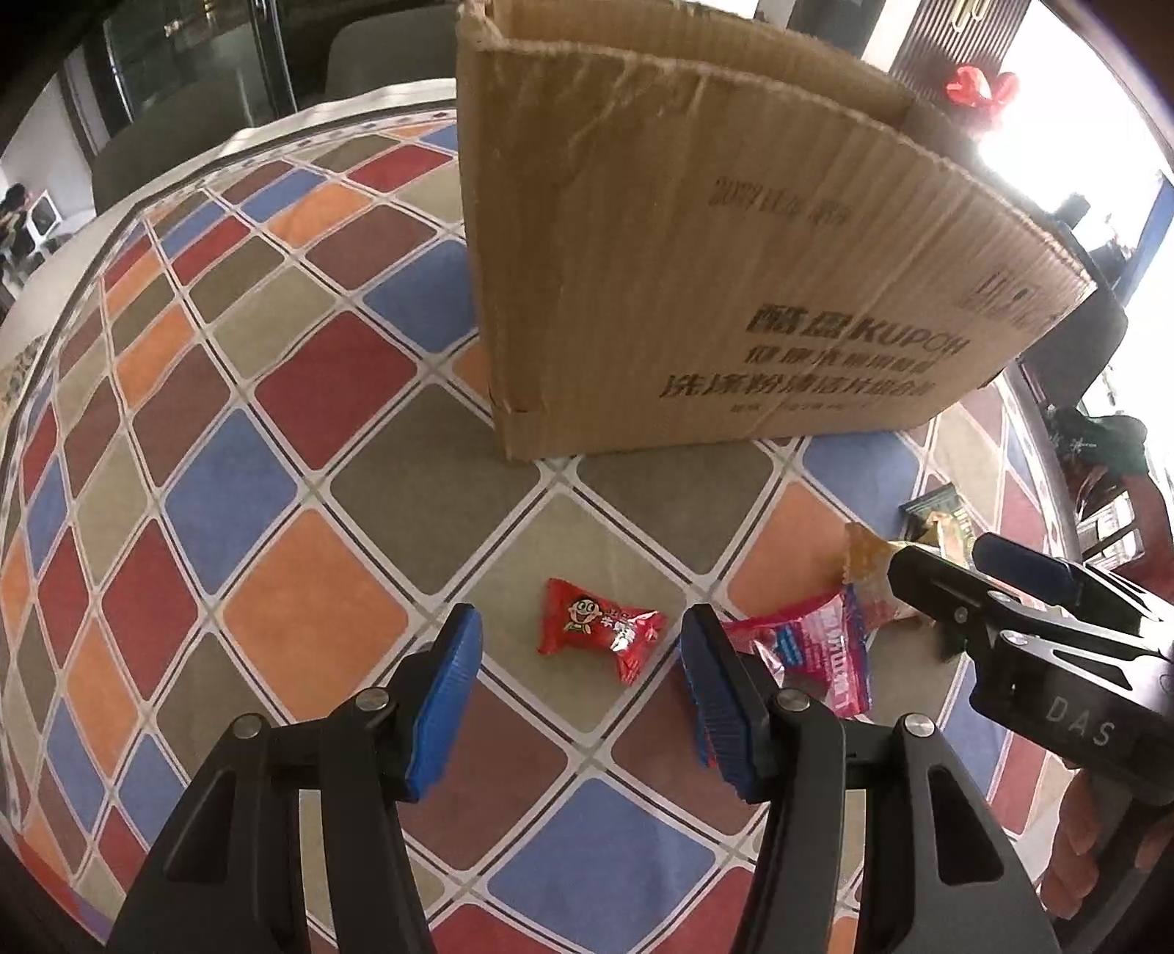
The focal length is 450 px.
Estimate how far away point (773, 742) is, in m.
0.066
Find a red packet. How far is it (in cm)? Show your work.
Position in the image: (577, 617)
Edges: (543, 615), (651, 651)
Size in pixels = √((651 - 543)² + (651 - 615)²) = 114 px
Real size ≈ 4.0 cm
Depth = focal length × real size / size in pixels = 450 × 4.0 / 114 = 15.8 cm
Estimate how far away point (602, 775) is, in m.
0.142
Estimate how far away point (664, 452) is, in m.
0.188
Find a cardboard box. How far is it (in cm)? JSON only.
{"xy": [723, 230], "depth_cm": 7.8}
